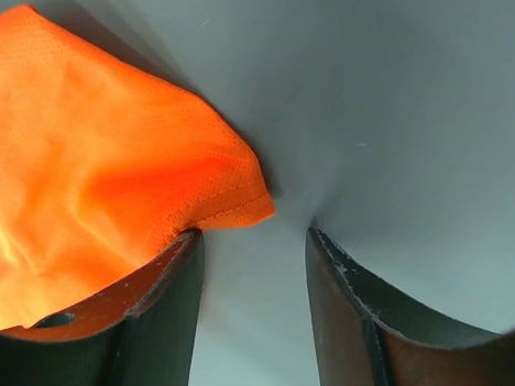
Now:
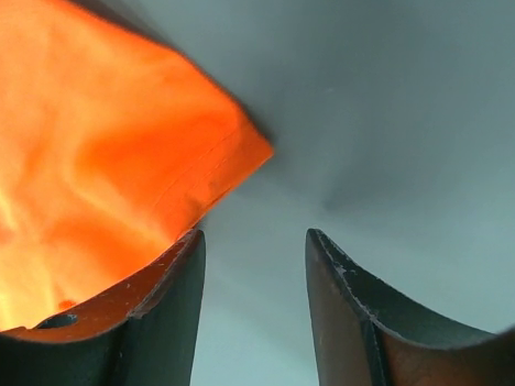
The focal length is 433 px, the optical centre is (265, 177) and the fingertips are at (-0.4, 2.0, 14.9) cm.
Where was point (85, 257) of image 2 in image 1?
[85, 290]
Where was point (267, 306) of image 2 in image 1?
[267, 340]
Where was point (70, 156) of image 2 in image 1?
[75, 191]
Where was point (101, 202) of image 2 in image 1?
[103, 237]
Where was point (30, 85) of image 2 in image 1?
[37, 120]
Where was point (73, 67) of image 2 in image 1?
[85, 104]
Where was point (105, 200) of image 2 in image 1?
[106, 235]
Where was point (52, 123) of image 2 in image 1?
[57, 158]
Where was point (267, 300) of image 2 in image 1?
[268, 335]
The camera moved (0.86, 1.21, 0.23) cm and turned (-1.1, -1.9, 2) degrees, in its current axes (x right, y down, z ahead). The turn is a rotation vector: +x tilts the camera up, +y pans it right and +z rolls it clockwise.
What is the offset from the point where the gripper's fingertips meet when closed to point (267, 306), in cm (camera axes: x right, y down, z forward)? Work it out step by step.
Same point in image 1: (267, 340)
Lens distortion: small
Corrected for the turn = (267, 340) rotated by (1.1, 1.9, -2) degrees = (287, 330)
Parallax in y = 330 − 306 = 24 px
Pixels from centre = 330 − 177 = 153 px
Depth = (focal length × move down − pixels from centre × move ahead) ÷ parallax = (433 × 1.21 − 153 × 0.23) ÷ 24 = (523.93 − 35.19) ÷ 24 = 488.74 ÷ 24 = 20.4 cm
Right of the camera = (x − centre x) × depth ÷ focal length = (267 − 265) × 20.4 ÷ 433 = 0.1 cm
Down from the camera = (y − centre y) × depth ÷ focal length = (306 − 177) × 20.4 ÷ 433 = 6.1 cm
Offset = (right, down, depth) − fingertips = (0.1, 6.1, 20.4) − (-0.4, 2.0, 14.9) = (0.5, 4.1, 5.5) cm
Between the fingers? no
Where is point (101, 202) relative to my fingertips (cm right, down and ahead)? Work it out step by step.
Same point in image 1: (103, 237)
Lens distortion: small
Corrected for the turn = (103, 237) rotated by (1.1, 1.9, -2) degrees = (122, 233)
Parallax in y = 233 − 202 = 31 px
Pixels from centre = 233 − 177 = 56 px
Depth = (focal length × move down − pixels from centre × move ahead) ÷ parallax = (433 × 1.21 − 56 × 0.23) ÷ 31 = (523.93 − 12.88) ÷ 31 = 511.05 ÷ 31 = 16.5 cm
Right of the camera = (x − centre x) × depth ÷ focal length = (101 − 265) × 16.5 ÷ 433 = -6.2 cm
Down from the camera = (y − centre y) × depth ÷ focal length = (202 − 177) × 16.5 ÷ 433 = 1.0 cm
Offset = (right, down, depth) − fingertips = (-6.2, 1.0, 16.5) − (-0.4, 2.0, 14.9) = (-5.8, -1.0, 1.6) cm
Between the fingers? no
